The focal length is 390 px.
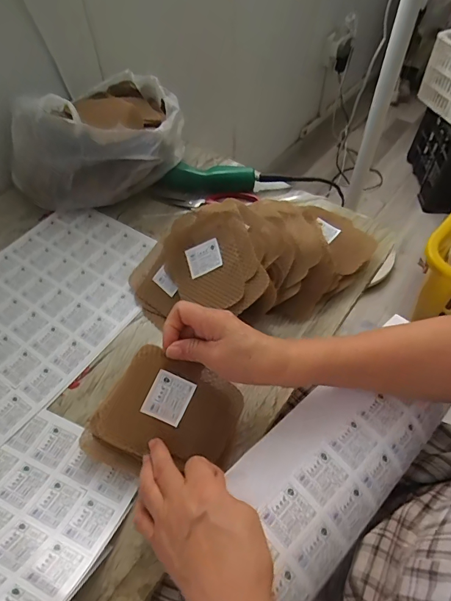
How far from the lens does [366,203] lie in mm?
1612

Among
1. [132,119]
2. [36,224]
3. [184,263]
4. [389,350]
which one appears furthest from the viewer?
[36,224]

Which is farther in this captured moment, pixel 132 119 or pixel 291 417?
pixel 132 119

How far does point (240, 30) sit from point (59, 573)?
164.6cm

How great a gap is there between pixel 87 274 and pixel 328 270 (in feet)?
1.14

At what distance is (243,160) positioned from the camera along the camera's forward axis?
6.640 feet

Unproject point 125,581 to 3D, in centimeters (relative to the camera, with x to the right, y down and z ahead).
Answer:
(-9.0, 25.3, 35.5)

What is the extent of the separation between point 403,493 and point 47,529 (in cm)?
34.7

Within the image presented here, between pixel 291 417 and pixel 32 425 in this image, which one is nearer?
pixel 291 417

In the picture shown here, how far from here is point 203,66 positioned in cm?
163.2

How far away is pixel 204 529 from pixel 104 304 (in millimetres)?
348

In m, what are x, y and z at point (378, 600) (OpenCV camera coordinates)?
(0.118, 0.232, 0.306)

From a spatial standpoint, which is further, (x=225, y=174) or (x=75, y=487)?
(x=225, y=174)

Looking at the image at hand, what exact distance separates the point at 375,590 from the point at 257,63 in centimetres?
169.9

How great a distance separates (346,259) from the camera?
1.770 ft

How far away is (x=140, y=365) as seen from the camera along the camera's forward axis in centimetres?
38.2

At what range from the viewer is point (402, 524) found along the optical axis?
1.137ft

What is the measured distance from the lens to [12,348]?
50.7cm

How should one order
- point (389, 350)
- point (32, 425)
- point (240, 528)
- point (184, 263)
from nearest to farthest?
point (240, 528) < point (389, 350) < point (32, 425) < point (184, 263)

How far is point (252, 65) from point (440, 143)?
0.78 metres

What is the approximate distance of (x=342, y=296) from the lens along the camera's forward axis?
0.54 meters

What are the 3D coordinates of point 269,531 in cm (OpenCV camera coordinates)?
(3.6, 19.2, 32.8)

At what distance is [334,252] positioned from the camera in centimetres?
54.0
